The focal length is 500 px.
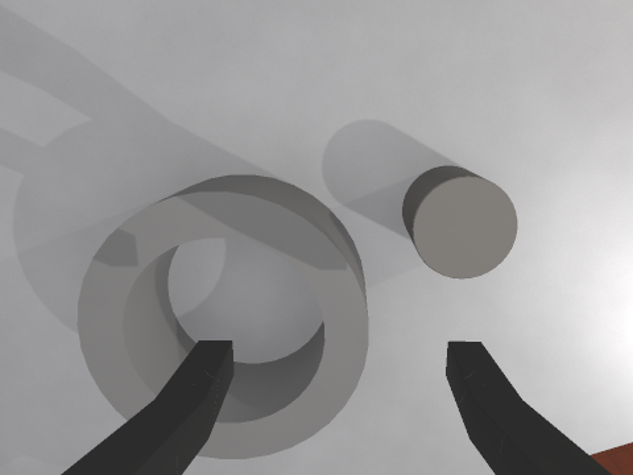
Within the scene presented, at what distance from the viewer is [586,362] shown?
0.236 metres

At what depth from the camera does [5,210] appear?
0.771ft

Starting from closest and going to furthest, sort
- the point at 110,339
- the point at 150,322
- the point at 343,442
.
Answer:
the point at 110,339 < the point at 150,322 < the point at 343,442

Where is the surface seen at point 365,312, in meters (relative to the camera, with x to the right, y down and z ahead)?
(0.019, 0.028, 0.185)

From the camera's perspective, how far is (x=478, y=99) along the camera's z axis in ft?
0.686

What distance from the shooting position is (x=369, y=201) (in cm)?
22.3

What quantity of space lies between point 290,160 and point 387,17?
7.2 centimetres

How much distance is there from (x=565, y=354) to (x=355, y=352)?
4.62 inches

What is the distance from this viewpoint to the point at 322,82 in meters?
0.212

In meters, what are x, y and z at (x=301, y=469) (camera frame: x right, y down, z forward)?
(-0.008, 0.121, 0.260)

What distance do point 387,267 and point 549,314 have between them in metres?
0.082

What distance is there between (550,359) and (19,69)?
27.4 centimetres

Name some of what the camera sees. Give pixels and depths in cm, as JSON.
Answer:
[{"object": "cylinder", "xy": [459, 222], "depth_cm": 18.4}]

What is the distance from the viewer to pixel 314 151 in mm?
219

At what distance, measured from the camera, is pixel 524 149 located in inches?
8.38

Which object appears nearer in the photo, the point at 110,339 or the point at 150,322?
the point at 110,339

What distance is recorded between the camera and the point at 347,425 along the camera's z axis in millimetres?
252

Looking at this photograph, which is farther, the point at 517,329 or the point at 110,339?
the point at 517,329
